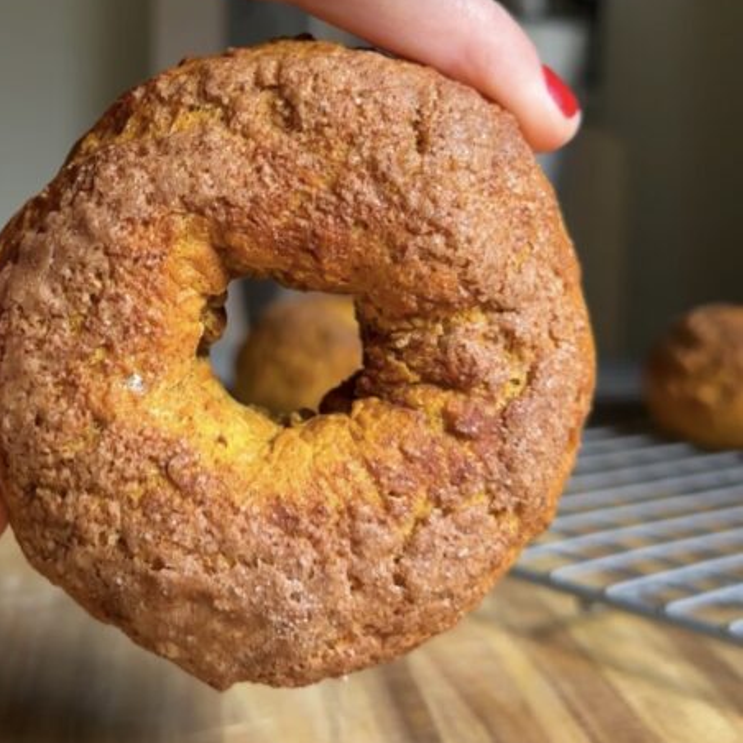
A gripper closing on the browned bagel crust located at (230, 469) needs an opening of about 8.8 centimetres.
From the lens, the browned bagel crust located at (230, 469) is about 27.6 centimetres away.
